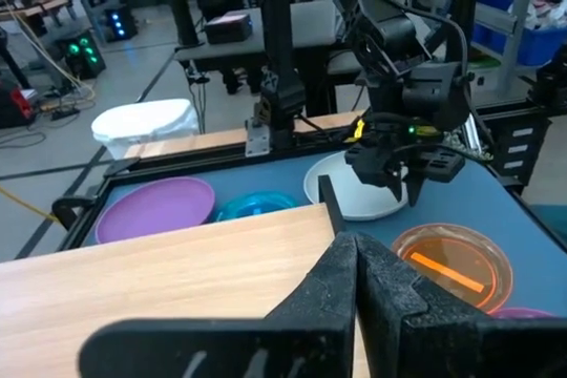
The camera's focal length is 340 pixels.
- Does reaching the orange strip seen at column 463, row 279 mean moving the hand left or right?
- Right.
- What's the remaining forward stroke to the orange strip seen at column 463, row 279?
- 274 millimeters.
